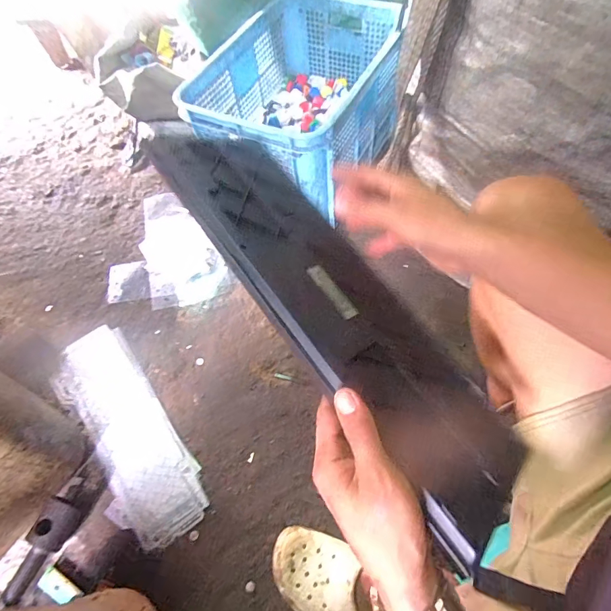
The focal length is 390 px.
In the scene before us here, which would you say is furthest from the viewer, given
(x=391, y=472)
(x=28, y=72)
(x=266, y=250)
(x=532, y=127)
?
(x=28, y=72)

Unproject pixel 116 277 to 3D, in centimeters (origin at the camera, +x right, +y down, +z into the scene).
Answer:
(-45.0, -6.7, 91.6)

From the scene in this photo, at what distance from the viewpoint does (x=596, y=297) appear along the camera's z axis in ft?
0.981

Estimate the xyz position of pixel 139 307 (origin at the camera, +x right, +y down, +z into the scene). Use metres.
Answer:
(-0.380, 0.004, 0.879)

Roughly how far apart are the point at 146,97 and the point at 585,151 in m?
1.008

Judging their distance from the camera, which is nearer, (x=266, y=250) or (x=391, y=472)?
(x=391, y=472)

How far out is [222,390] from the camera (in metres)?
0.788

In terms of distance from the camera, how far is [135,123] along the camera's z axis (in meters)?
1.115

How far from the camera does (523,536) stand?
0.412 meters

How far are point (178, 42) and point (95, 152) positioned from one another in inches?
16.17

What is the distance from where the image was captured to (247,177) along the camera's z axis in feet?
1.311

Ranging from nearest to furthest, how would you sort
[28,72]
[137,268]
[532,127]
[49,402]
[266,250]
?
[266,250]
[532,127]
[49,402]
[137,268]
[28,72]

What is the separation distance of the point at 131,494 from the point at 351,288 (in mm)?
590

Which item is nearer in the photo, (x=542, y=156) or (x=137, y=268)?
(x=542, y=156)

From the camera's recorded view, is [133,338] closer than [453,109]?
No

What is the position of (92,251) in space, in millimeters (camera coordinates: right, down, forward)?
(-531, -133, 959)

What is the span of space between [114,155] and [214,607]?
3.715ft

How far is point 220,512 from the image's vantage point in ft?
2.217

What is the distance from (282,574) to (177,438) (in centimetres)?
30.0

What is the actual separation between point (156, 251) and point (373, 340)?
76.1 centimetres

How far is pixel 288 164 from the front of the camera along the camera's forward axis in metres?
0.753

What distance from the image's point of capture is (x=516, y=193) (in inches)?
15.21

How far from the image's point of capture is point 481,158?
1.911ft
